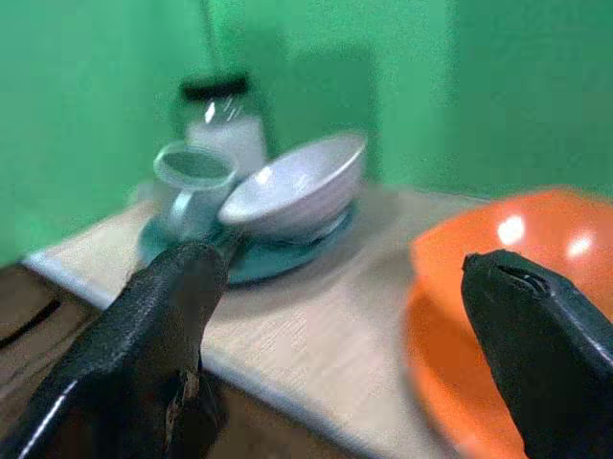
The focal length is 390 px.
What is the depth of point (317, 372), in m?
0.263
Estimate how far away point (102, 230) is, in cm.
50.3
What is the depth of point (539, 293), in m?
0.072
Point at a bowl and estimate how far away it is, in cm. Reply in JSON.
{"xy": [297, 198], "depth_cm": 31.1}
